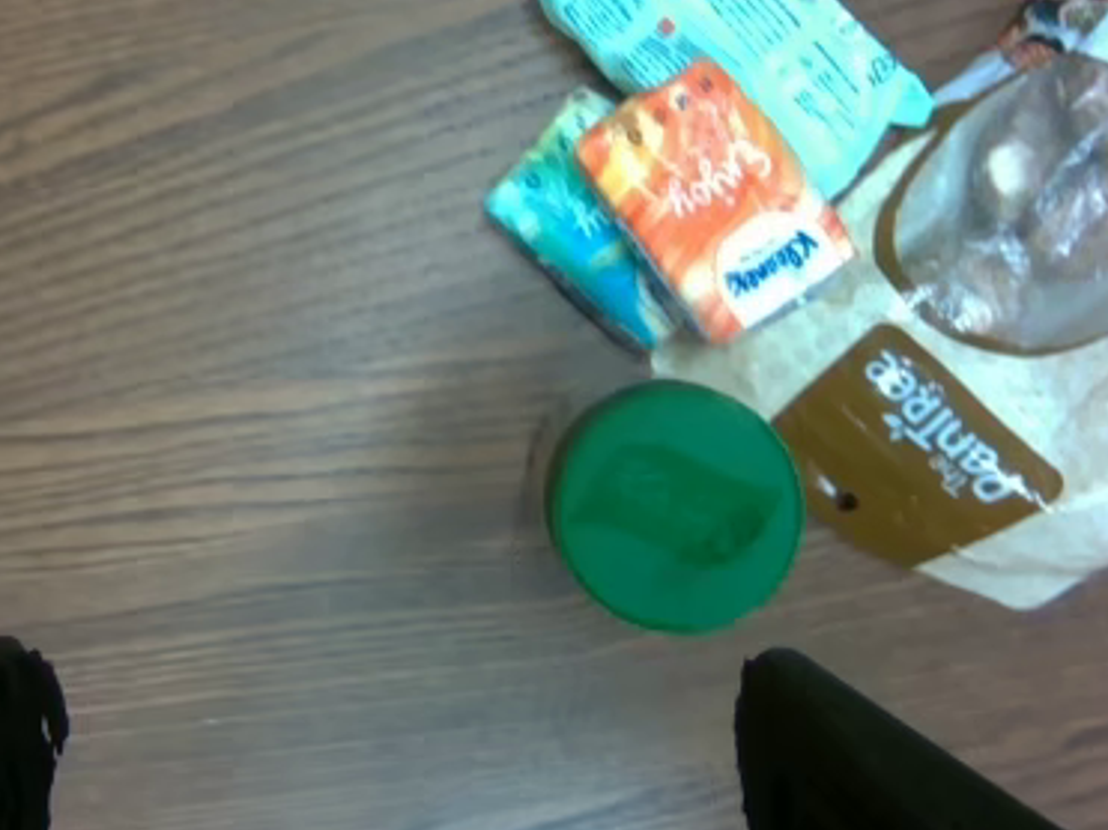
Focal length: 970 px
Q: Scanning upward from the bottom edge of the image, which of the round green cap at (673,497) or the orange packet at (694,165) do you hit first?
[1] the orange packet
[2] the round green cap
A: 2
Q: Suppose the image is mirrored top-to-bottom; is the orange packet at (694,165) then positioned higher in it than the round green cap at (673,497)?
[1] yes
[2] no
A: 2
